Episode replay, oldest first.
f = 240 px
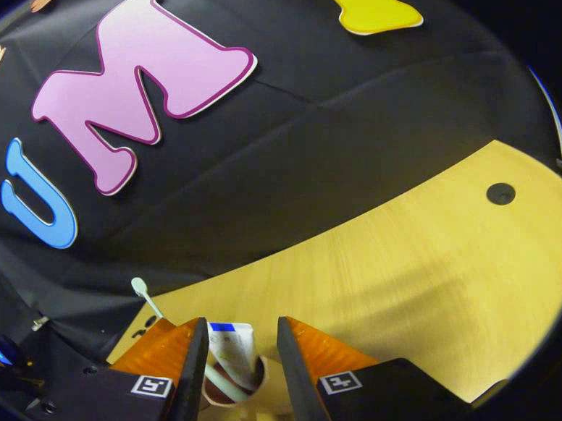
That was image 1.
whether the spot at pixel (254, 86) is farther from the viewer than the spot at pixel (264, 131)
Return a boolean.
false

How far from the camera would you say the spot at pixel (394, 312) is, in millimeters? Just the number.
217

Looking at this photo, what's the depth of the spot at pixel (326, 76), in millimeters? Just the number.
247

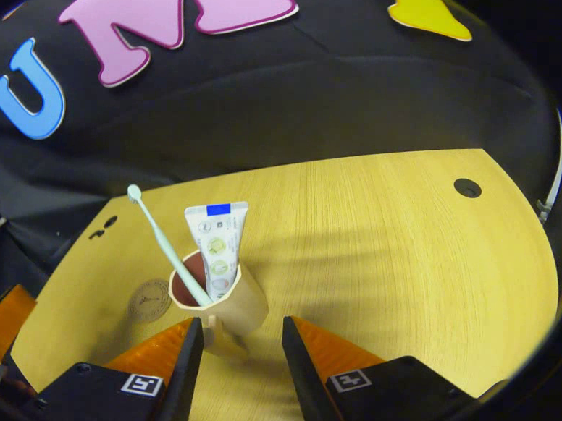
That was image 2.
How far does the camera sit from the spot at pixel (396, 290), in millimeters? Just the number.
220

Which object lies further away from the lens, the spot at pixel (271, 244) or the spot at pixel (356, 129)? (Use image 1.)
spot at pixel (271, 244)

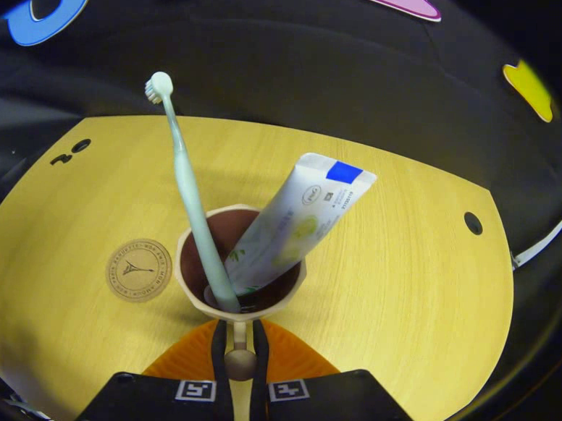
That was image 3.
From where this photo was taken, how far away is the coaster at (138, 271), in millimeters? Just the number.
233

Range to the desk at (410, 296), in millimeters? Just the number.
244

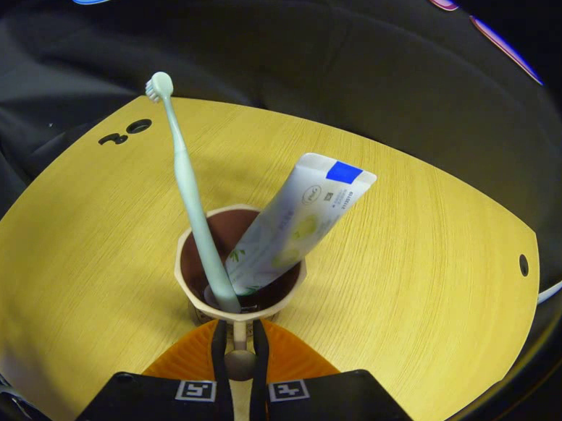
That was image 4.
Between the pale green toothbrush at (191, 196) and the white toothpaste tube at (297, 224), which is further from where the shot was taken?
pale green toothbrush

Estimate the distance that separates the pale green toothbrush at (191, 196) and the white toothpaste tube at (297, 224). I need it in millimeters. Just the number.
67

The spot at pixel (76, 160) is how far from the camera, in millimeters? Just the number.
313

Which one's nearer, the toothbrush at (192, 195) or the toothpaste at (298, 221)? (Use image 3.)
toothpaste

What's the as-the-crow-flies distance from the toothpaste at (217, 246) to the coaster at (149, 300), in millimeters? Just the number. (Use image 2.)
231

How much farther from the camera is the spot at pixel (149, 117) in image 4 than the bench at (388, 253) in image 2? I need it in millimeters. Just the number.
140

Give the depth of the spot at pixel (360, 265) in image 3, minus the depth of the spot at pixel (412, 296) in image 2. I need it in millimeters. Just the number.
60

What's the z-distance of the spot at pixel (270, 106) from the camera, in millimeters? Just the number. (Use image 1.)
274

